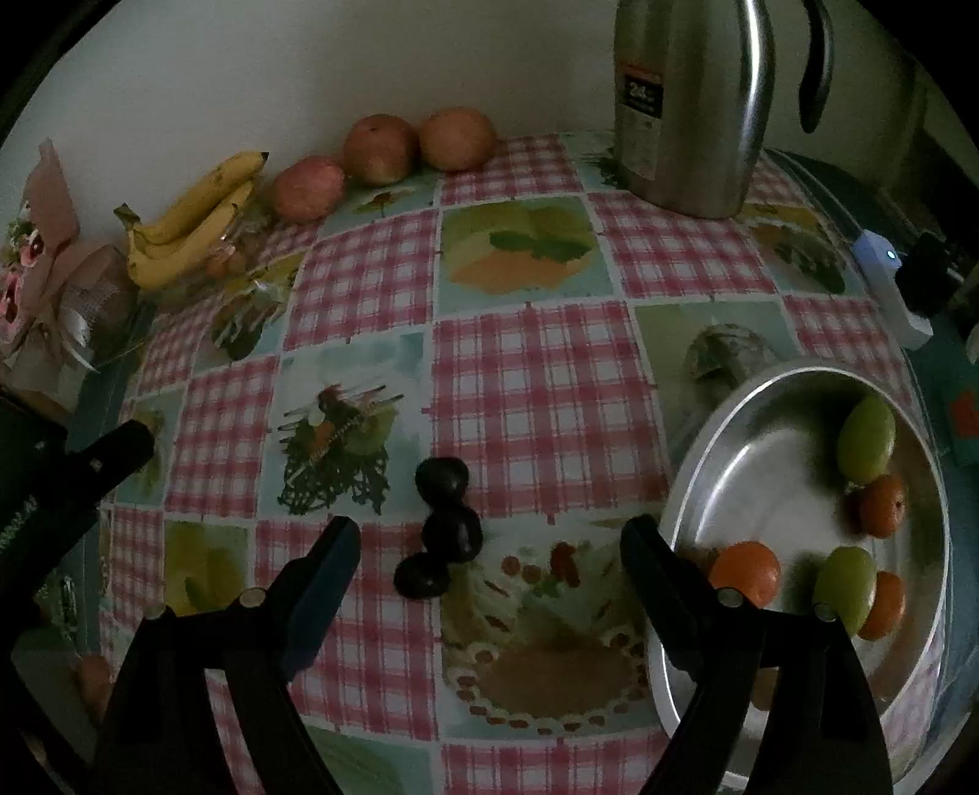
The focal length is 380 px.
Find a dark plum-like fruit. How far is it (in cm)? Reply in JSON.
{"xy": [440, 481], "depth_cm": 17.8}
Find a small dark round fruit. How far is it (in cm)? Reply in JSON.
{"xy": [420, 575], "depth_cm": 16.1}
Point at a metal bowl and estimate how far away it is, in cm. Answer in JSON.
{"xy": [759, 476], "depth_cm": 16.2}
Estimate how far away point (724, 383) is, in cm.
18.6
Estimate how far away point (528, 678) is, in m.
0.151
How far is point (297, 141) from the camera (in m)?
0.291
